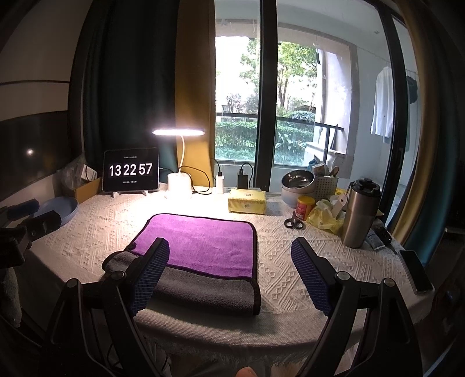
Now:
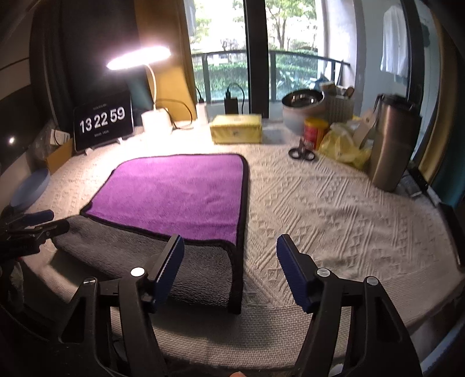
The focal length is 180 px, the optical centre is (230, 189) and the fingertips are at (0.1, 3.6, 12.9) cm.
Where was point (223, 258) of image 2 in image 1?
[247, 286]
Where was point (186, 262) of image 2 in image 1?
[224, 288]
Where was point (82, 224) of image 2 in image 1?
[132, 258]
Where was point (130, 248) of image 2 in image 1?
[182, 280]
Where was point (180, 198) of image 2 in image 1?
[212, 251]
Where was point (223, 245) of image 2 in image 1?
[247, 279]
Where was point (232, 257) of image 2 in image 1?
[253, 285]
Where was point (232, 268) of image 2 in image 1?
[254, 290]
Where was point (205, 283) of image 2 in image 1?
[239, 298]
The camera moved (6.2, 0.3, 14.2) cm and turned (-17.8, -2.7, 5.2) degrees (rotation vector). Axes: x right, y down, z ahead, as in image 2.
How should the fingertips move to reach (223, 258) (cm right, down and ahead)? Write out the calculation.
In image 1: (247, 286)
Lens distortion: too large to triangulate
Depth ≈ 16.8 cm
Right of the camera ≈ -0.7 cm
Down from the camera ≈ 6.8 cm
From the fingertips = (right, down, depth) − fingertips = (-0.7, 6.8, 16.8) − (0.1, 3.6, 12.9) = (-0.8, 3.2, 3.9) cm
Would closing now pinch that exact spot? no
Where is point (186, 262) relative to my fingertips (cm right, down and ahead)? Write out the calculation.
In image 1: (224, 288)
Lens distortion: too large to triangulate
Depth ≈ 17.3 cm
Right of the camera ≈ -4.6 cm
Down from the camera ≈ 7.6 cm
From the fingertips = (right, down, depth) − fingertips = (-4.6, 7.6, 17.3) − (0.1, 3.6, 12.9) = (-4.7, 4.0, 4.4) cm
Would closing now pinch that exact spot? no
